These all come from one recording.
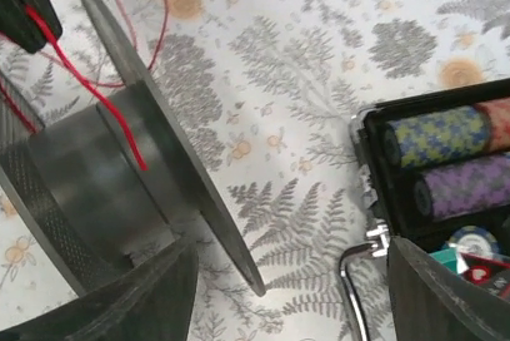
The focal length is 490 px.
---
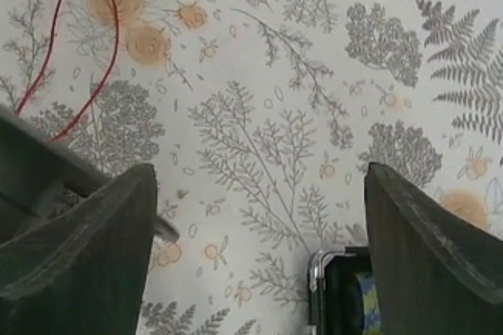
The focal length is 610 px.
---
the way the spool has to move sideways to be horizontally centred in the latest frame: left.
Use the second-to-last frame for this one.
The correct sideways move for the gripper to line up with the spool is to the left.
